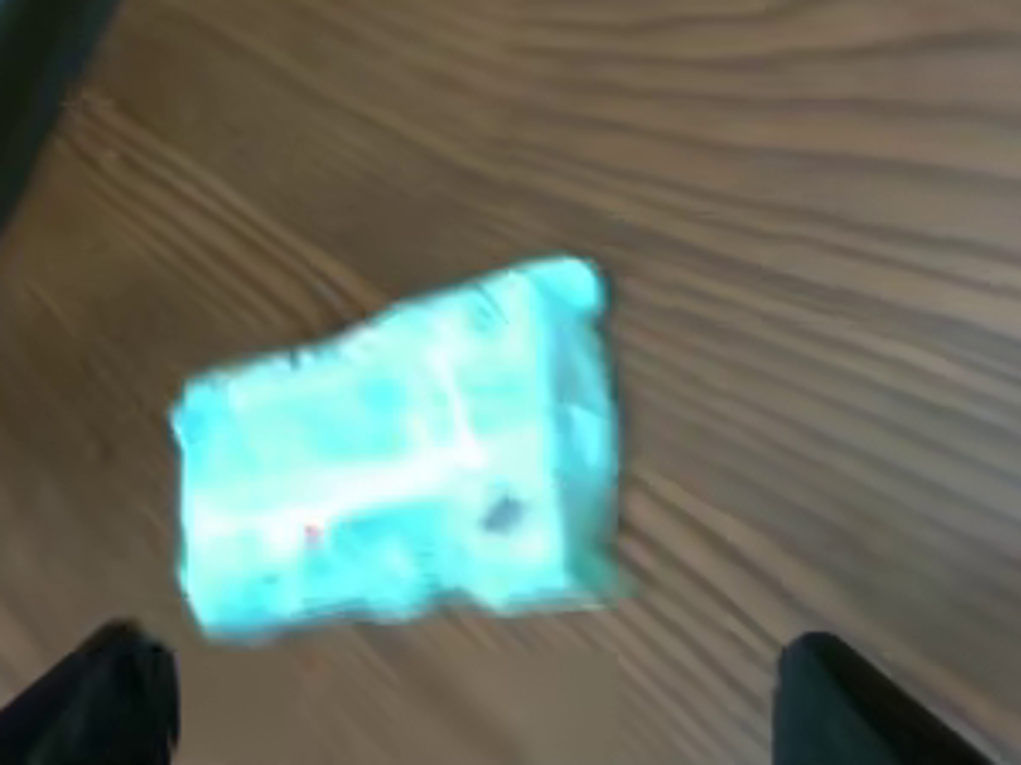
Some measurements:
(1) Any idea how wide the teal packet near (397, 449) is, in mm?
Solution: About 71mm.
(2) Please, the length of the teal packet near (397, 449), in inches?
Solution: About 4.4in.
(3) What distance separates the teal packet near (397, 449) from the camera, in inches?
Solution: About 10.4in.
